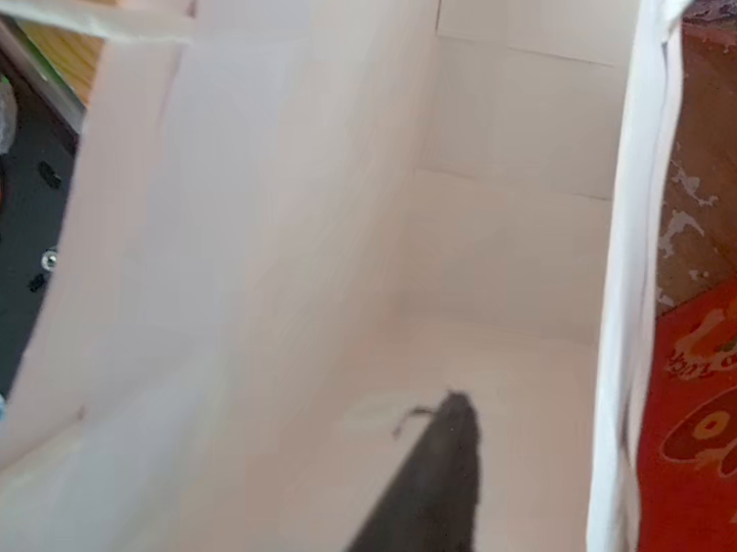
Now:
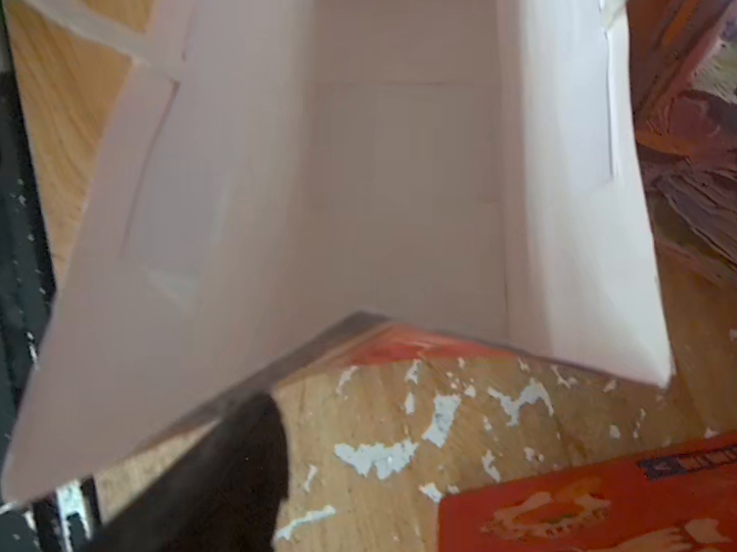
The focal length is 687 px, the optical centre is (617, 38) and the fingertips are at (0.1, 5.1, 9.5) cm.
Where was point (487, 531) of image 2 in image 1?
[670, 370]
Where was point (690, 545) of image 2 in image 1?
out of view
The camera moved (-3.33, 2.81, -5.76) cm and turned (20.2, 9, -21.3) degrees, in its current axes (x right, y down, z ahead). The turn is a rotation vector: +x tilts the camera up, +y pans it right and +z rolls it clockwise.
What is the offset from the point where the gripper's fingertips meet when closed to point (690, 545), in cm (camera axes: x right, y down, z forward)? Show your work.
In image 1: out of view, so can't triangulate
Depth by eye ~ 24.1 cm
Right of the camera ~ 2.6 cm
Down from the camera ~ 16.6 cm
Offset = (right, down, depth) - fingertips = (2.6, 16.6, 24.1) - (0.1, 5.1, 9.5) = (2.5, 11.5, 14.6) cm
Between the fingers? no
